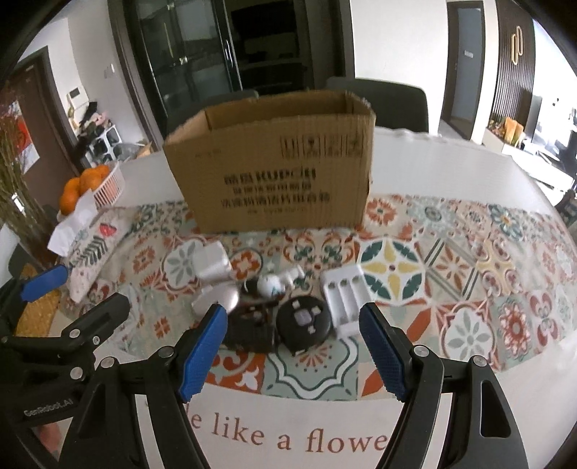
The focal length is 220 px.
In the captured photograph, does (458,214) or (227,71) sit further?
(227,71)

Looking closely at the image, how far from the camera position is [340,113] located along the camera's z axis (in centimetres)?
29.2

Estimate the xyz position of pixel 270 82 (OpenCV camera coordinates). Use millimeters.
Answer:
(-305, -2322, 2477)

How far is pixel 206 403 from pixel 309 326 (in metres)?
0.138

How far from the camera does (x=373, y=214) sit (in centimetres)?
30.7

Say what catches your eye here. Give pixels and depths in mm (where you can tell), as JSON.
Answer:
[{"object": "white battery holder", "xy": [344, 296], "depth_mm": 228}, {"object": "white charger cube", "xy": [213, 264], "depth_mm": 249}, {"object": "silver round case", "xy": [222, 298], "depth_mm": 221}, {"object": "open cardboard box", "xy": [274, 173], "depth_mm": 229}, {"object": "leaf-print pouch", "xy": [94, 249]}]

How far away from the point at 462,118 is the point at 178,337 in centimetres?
400.7

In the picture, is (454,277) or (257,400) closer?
(257,400)

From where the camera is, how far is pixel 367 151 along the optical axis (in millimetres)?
201

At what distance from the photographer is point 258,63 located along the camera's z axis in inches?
88.20

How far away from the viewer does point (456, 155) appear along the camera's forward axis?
409 millimetres

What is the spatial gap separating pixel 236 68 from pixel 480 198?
4.889ft

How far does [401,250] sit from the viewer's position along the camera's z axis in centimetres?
26.4

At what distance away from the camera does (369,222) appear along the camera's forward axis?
299 mm

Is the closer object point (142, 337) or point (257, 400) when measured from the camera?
point (257, 400)

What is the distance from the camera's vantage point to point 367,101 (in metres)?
0.592

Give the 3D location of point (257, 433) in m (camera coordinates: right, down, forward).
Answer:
(-0.033, 0.175, 0.154)

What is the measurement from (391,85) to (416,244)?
631mm
